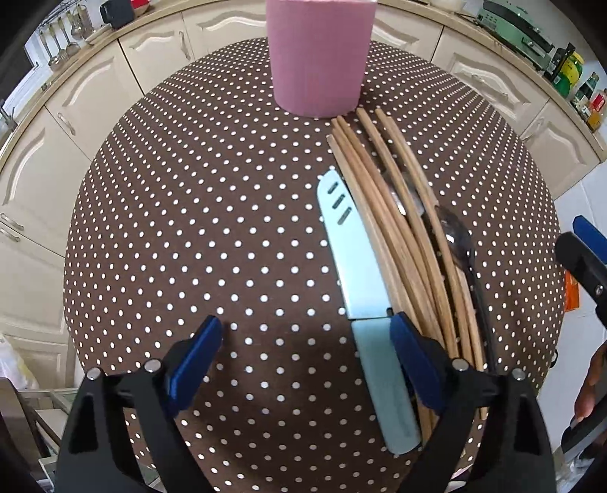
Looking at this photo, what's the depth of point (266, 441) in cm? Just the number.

8.6

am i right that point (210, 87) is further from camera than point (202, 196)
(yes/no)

Yes

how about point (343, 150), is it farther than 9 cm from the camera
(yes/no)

Yes

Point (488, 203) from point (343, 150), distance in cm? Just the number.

11.7

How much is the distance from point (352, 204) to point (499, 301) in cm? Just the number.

11.6

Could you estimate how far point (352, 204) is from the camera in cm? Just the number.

12.3

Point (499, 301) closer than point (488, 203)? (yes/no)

Yes

